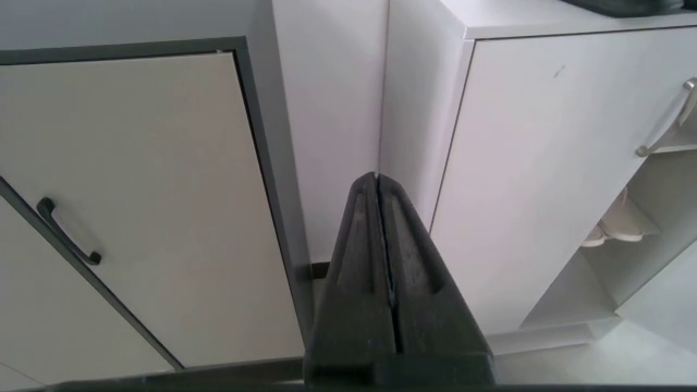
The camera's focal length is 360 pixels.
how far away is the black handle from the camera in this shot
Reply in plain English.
Maybe 384 mm.
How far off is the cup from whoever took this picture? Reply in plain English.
I can't see the cup here.
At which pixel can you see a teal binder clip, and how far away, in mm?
I don't see a teal binder clip.
